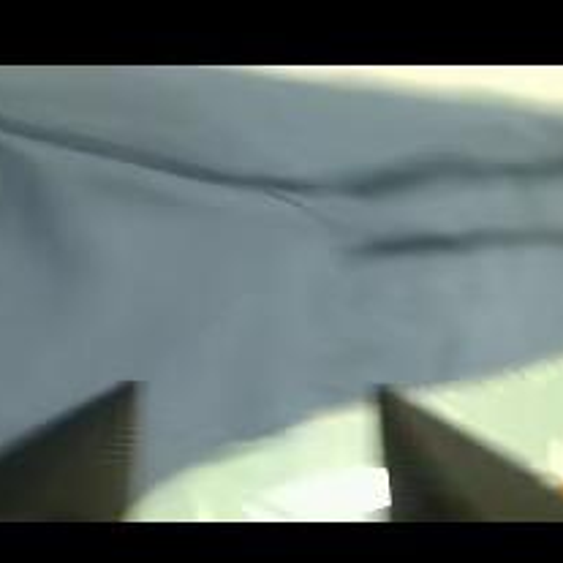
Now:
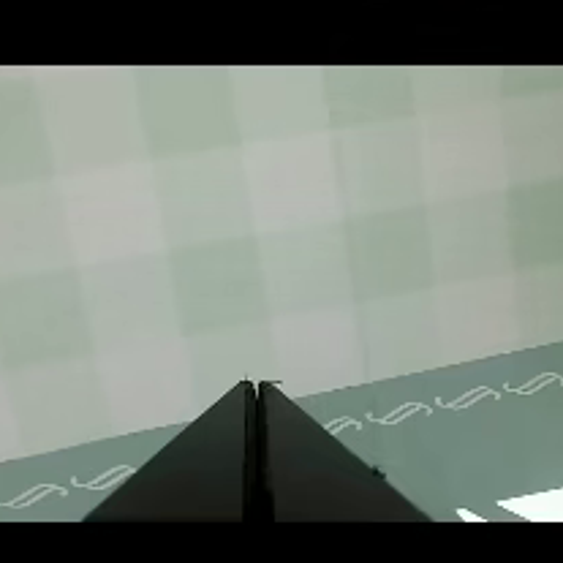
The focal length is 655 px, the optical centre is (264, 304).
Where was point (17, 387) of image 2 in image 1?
out of view
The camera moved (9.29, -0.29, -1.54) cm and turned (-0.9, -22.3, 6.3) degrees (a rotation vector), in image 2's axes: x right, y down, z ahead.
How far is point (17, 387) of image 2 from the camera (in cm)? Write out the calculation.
In image 1: out of view, so can't triangulate
Estimated depth: about 28.2 cm
